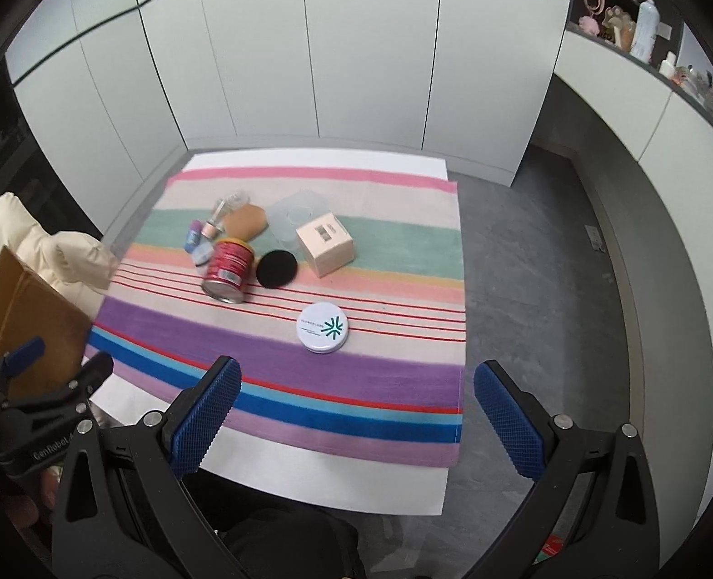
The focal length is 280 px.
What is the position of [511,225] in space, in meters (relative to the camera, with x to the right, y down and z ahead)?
(0.620, -0.250, 0.972)

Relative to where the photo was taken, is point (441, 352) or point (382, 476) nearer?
point (382, 476)

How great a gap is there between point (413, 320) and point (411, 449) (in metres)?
0.143

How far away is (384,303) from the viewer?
0.323m

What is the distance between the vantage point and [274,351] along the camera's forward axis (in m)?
0.296

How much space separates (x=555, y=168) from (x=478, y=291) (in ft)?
3.511

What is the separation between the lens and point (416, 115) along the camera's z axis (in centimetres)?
93.4

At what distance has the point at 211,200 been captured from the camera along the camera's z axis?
0.420m

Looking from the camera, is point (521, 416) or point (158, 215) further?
point (158, 215)

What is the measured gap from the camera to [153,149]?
3.502 ft

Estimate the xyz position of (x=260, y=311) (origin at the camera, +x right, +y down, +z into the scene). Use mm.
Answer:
(-114, 27, 319)

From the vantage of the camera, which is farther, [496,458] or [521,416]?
[496,458]

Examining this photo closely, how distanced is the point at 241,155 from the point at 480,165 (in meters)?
0.992

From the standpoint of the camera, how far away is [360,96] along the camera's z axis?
91.1 cm

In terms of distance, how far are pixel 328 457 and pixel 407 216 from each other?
324 millimetres

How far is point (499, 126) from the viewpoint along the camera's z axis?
2.791ft

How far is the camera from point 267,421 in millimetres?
259

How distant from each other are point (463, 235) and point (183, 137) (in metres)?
1.606

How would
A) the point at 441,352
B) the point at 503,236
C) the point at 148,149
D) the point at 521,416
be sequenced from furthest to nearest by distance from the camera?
the point at 148,149
the point at 503,236
the point at 441,352
the point at 521,416

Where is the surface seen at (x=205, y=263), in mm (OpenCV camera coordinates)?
(-204, -34, 338)

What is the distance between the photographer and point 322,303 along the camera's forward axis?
0.308m

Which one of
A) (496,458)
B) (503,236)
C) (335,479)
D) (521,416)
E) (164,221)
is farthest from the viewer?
(503,236)

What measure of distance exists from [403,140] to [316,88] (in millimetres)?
429
